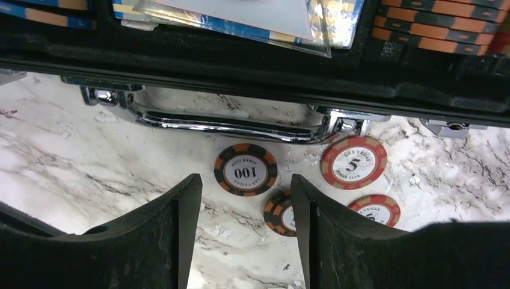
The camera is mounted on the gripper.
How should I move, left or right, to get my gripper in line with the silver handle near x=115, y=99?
left
